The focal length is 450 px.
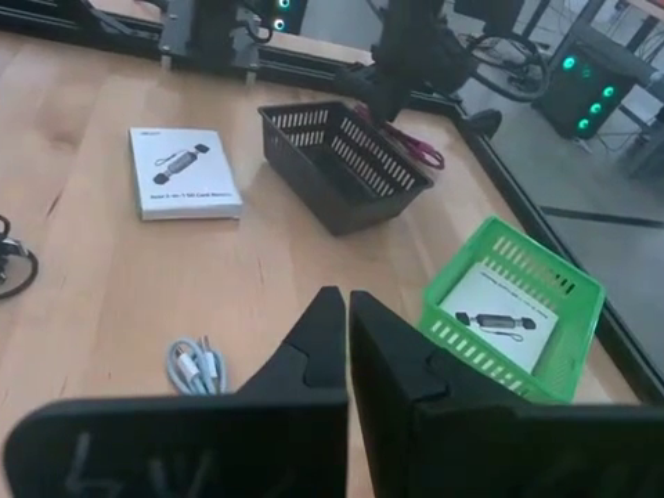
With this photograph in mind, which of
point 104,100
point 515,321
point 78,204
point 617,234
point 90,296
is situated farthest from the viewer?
point 617,234

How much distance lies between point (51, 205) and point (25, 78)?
202mm

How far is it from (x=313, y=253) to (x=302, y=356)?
0.328 metres

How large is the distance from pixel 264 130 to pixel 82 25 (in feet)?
0.925

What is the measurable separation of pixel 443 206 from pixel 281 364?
0.476m

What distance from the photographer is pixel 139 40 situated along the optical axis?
53.6 centimetres

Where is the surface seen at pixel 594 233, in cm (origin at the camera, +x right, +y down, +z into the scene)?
(140.8, -8.5, 248.3)

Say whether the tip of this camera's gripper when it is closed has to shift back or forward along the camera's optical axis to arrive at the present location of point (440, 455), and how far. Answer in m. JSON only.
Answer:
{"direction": "back", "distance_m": 0.052}

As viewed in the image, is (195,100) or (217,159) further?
(195,100)

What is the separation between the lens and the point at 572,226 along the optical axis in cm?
246.5

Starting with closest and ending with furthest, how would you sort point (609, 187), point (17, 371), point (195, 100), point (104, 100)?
point (17, 371)
point (104, 100)
point (195, 100)
point (609, 187)

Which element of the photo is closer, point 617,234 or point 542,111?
point 617,234

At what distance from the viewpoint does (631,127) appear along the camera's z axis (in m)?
3.314

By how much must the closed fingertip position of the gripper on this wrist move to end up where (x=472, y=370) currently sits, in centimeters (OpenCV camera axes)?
(1.8, 0.1, -3.6)

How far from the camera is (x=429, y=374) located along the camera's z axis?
70 millimetres

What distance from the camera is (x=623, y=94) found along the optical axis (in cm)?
324.4

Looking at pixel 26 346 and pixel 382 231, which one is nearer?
pixel 26 346

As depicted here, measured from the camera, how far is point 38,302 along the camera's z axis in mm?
285

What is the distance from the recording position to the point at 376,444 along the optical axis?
81 mm

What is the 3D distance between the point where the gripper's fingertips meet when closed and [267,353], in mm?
219

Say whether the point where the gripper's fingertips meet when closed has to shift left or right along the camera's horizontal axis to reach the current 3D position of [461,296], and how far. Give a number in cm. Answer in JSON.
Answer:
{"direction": "right", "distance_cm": 10.5}

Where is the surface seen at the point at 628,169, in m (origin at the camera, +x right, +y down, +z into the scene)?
(2.112, -0.567, 3.294)

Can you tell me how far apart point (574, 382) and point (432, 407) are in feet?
0.981

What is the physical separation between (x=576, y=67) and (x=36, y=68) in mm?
3801

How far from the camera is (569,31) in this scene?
142.88 inches

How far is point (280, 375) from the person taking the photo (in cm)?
6.6

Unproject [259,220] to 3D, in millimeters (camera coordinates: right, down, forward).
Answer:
(-67, -26, 408)
